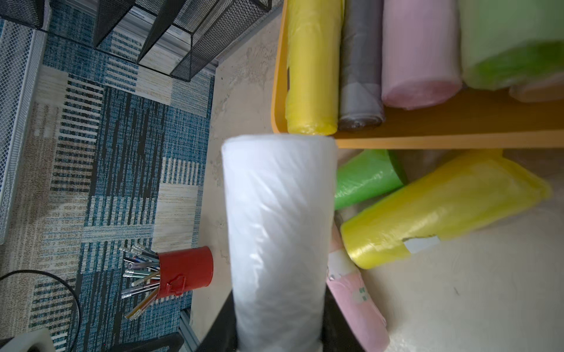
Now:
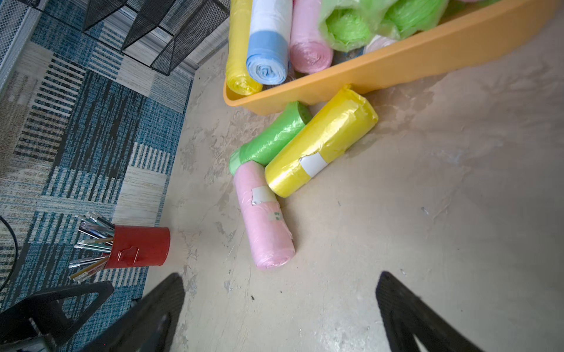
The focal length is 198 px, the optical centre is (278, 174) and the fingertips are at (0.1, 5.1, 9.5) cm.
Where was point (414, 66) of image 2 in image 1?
out of view
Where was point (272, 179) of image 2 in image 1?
[353, 246]
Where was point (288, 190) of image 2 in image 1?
[375, 263]
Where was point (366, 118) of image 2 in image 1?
[527, 195]
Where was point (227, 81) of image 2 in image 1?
[288, 126]
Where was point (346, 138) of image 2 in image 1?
[483, 219]
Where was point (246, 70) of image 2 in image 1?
[318, 120]
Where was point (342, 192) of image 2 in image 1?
[461, 277]
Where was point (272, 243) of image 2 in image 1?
[366, 340]
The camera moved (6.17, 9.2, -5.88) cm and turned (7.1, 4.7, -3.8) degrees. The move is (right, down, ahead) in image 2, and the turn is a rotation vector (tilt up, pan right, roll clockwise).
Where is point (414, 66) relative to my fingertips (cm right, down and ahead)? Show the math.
Same point in image 1: out of view, so can't triangulate
Depth ~ 16.7 cm
Right of the camera ~ 11.5 cm
Down from the camera ~ -8.5 cm
From the fingertips = (right, down, depth) - fingertips = (11.5, -8.5, 16.7) - (0.1, 5.1, 9.5) = (11.4, -13.6, 7.2) cm
Between the fingers? no
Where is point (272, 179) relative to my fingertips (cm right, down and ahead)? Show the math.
Same point in image 1: (353, 246)
Lens distortion: small
Corrected for the turn = (353, 246) rotated by (-7.1, -4.7, 3.8) degrees = (333, 277)
Disparity in y = 277 - 179 = 98 px
Pixels from centre = 277 - 174 = 103 px
Depth = (focal length * move down - pixels from centre * move ahead) / disparity = (198 * 9.2 - 103 * (-5.88)) / 98 = (1821.6 - (-605.64)) / 98 = 2427.24 / 98 = 24.8 cm
Right of the camera = (x - centre x) * depth / focal length = (272 - 278) * 24.8 / 198 = -0.8 cm
Down from the camera = (y - centre y) * depth / focal length = (179 - 174) * 24.8 / 198 = 0.6 cm
From the fingertips = (right, down, depth) - fingertips = (-0.8, 0.6, 24.8) - (0.1, 5.1, 9.5) = (-0.9, -4.5, 15.3) cm
Between the fingers? no
